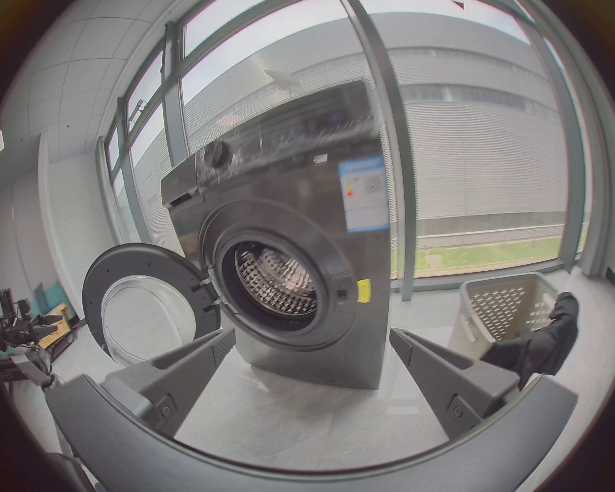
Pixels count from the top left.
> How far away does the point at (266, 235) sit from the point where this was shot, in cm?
33.0 centimetres
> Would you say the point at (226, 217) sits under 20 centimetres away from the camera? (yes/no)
no
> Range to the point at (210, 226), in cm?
37.1 centimetres
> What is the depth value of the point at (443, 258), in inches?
32.5 inches
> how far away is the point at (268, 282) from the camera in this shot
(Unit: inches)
22.1 inches
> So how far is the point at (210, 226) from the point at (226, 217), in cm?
6.7 centimetres
